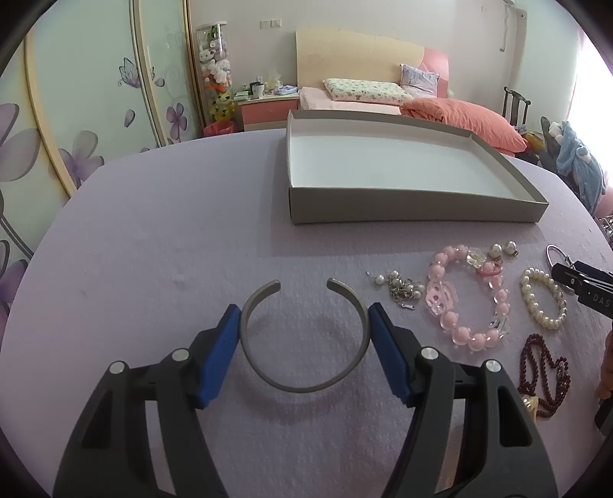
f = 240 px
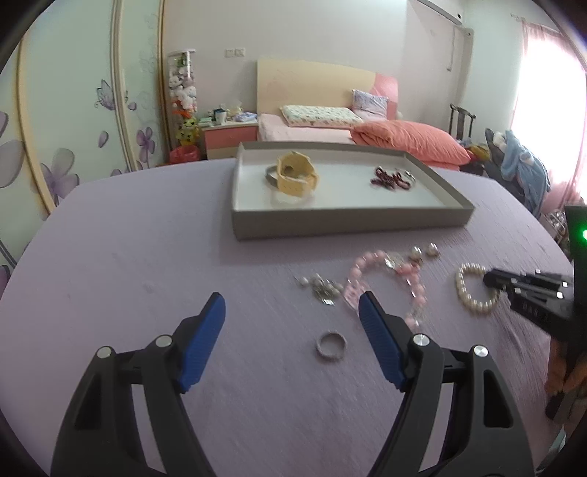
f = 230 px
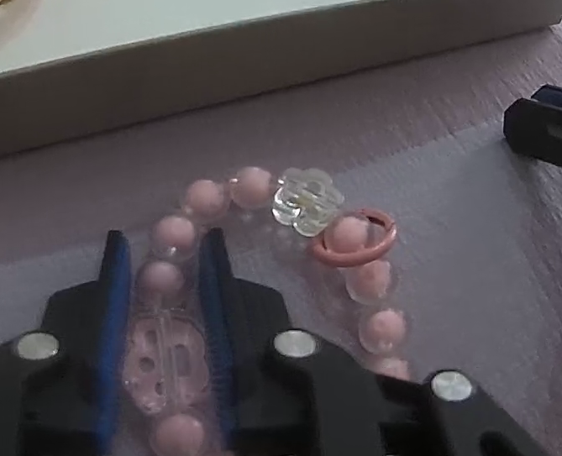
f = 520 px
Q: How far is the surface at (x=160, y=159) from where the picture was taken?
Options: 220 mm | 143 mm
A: 143 mm
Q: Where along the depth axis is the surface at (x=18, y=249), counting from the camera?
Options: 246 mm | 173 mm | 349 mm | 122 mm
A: 122 mm
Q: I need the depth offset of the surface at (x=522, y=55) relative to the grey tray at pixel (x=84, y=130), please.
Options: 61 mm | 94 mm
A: 61 mm
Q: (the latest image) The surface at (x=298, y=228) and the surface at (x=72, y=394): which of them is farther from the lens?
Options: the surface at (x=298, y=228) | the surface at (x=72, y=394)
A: the surface at (x=298, y=228)
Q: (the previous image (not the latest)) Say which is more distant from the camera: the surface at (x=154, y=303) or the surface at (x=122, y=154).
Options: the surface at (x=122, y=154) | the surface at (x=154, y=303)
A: the surface at (x=122, y=154)
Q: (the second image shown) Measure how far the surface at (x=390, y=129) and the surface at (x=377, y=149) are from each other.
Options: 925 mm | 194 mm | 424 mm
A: 925 mm
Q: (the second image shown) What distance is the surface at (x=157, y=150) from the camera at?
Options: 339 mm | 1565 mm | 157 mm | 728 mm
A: 1565 mm
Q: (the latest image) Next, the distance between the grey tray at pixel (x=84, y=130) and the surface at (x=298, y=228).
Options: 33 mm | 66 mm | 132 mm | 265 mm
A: 66 mm
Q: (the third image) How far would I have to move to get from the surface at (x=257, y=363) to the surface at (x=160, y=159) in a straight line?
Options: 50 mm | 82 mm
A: 82 mm
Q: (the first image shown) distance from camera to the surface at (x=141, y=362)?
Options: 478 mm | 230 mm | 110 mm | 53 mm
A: 110 mm
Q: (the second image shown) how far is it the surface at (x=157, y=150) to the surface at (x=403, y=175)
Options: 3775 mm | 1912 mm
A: 1912 mm
